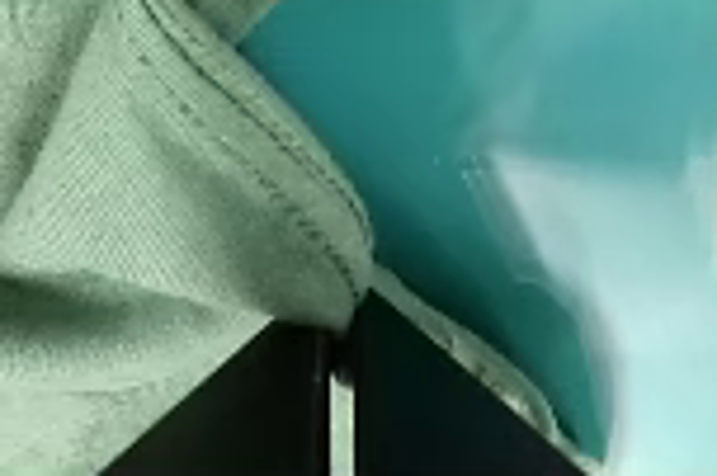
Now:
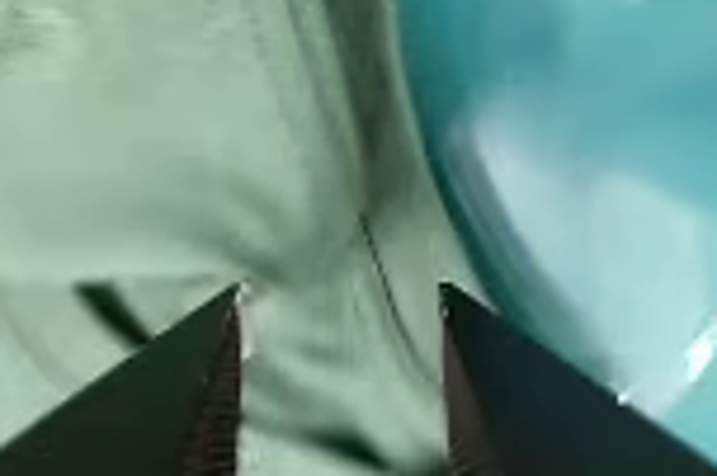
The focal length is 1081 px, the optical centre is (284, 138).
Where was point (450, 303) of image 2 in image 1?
on the gripper
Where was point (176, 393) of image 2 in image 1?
on the gripper
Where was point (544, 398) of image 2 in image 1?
on the gripper
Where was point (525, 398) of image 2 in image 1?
on the gripper
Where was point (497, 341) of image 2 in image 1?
on the gripper
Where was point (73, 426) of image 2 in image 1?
on the gripper
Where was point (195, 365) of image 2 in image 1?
on the gripper
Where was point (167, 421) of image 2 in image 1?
on the gripper
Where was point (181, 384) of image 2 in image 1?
on the gripper
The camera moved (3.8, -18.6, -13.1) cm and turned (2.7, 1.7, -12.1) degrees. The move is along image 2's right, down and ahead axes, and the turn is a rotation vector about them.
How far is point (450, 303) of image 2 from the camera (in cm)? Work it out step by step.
Same point in image 1: it moves with the camera, so can't triangulate
Estimated depth ≈ 15.8 cm
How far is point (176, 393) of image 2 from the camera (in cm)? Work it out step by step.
Same point in image 1: it moves with the camera, so can't triangulate
Estimated depth ≈ 12.6 cm
